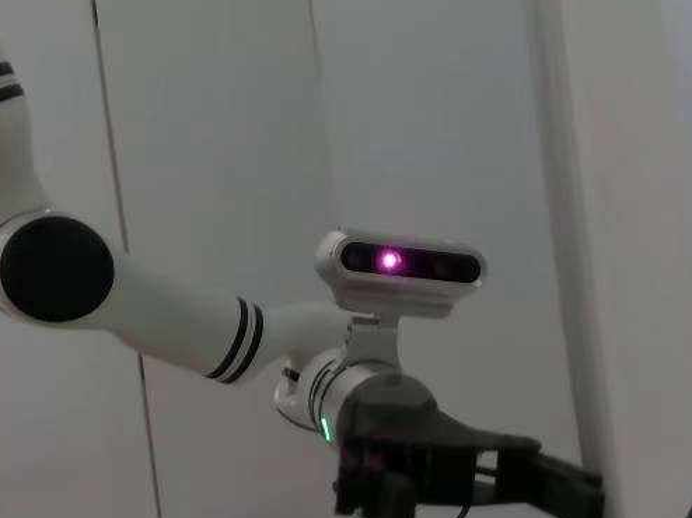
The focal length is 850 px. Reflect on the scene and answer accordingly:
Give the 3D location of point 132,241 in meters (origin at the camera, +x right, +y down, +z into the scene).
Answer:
(-0.395, -0.032, 1.594)

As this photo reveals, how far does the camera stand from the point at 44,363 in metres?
1.574

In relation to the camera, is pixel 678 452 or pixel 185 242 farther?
pixel 185 242

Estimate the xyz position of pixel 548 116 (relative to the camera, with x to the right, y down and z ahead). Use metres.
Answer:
(0.358, -0.252, 1.498)

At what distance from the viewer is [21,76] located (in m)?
1.601

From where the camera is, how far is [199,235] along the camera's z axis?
1589 mm

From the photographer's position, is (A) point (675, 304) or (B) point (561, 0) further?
(B) point (561, 0)

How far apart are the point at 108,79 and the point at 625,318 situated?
1012mm

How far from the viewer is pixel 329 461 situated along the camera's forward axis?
1569 mm

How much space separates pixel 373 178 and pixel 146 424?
616mm

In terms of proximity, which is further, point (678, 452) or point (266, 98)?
point (266, 98)

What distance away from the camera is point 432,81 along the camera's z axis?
1.519 metres

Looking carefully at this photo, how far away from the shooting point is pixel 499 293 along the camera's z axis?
4.907 feet

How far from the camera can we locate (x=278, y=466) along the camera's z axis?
61.88 inches

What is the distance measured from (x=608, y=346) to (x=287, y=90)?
2.409 feet

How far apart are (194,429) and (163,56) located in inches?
27.19

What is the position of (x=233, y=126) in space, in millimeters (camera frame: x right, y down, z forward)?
(-208, -245, 1589)

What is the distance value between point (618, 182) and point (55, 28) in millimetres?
1044

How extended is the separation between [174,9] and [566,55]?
28.17 inches

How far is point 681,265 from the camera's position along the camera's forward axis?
1.069m

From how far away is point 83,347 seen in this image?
1577mm
